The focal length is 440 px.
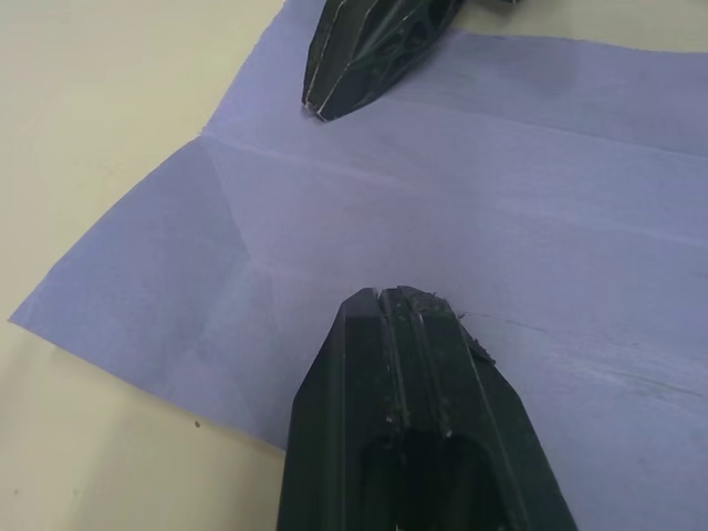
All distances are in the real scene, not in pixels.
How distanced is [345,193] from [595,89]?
0.084m

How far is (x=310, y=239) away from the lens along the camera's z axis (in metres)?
0.110

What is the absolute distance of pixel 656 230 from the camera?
0.102 m

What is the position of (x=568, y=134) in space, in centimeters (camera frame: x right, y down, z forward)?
(5.9, -3.6, 12.0)

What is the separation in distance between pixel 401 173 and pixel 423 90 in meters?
0.032

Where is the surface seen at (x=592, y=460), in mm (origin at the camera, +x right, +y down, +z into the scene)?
(43, 36, 78)

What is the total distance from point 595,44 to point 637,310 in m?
0.097

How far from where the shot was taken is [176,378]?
0.292ft

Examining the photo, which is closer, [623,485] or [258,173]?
[623,485]

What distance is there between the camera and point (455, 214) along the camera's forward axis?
0.110 metres

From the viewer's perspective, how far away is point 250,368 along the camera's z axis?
0.090 meters

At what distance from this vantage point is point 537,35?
0.145 metres

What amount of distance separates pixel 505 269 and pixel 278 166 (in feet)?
0.219

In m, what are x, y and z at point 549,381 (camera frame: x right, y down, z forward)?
(0.039, 0.023, 0.086)

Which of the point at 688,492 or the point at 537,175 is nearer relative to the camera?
the point at 688,492

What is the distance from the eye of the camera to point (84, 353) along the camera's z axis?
9.0 centimetres

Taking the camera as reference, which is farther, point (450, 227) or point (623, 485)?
point (450, 227)

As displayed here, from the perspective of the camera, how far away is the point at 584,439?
0.263 ft

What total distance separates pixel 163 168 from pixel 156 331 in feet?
0.181

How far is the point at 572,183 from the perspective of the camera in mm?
111
